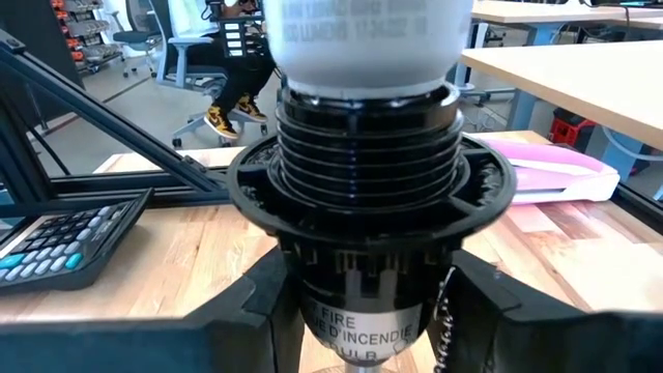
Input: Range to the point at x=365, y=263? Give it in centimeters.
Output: 6.4 cm
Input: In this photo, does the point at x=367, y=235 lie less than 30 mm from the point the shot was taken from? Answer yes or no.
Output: no
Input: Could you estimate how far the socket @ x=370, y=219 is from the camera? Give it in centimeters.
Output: 6.4 cm
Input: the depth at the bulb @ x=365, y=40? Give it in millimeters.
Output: 55 mm
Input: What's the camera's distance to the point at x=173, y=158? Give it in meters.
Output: 0.361 m
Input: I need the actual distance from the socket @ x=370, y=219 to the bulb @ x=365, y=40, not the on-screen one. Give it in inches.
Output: 1.2 in
